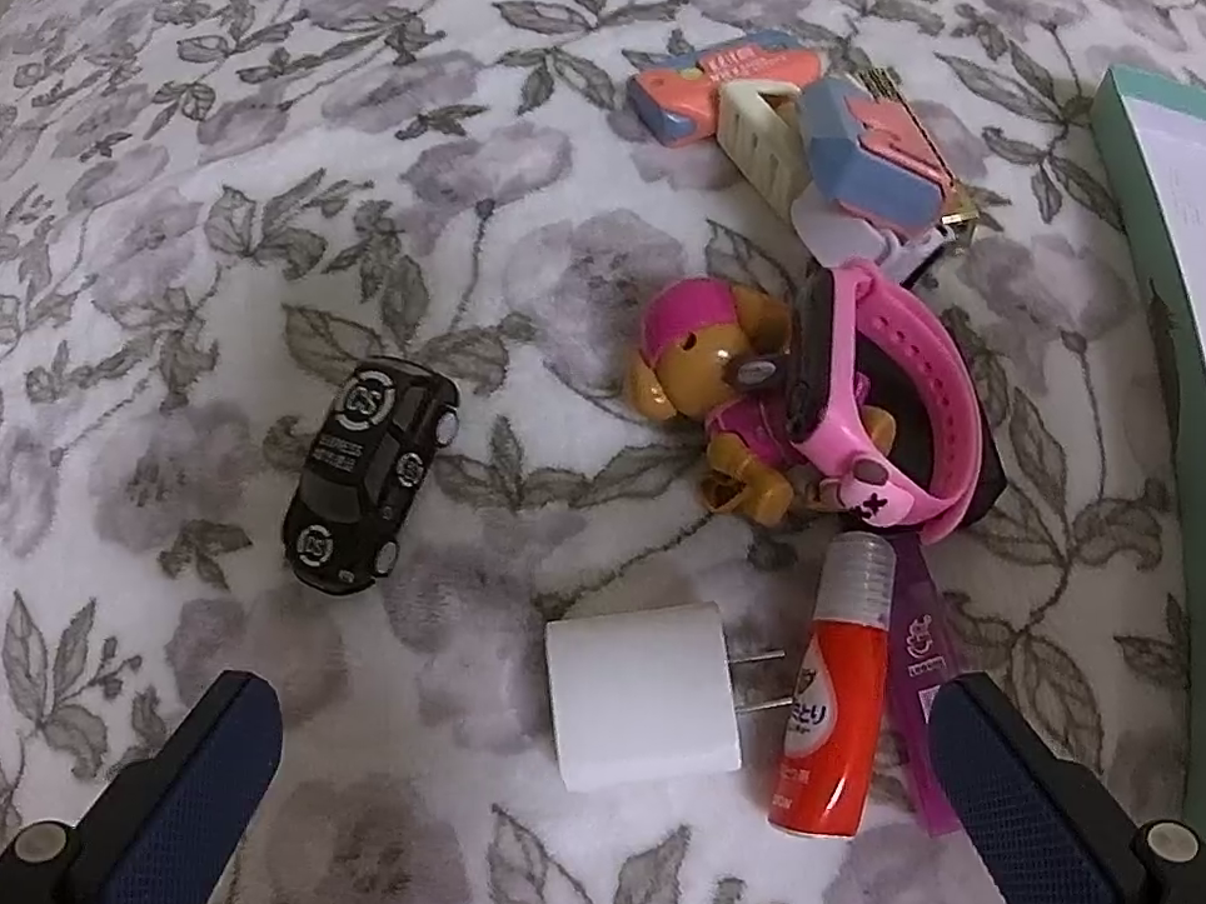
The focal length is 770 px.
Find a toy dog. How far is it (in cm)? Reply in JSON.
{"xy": [711, 325], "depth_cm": 19.6}
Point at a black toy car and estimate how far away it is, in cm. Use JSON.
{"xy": [377, 443], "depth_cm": 20.6}
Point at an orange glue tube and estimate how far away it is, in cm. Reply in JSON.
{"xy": [842, 680], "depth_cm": 16.7}
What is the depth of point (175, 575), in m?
0.224
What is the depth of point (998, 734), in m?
0.087
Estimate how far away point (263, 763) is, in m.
0.099
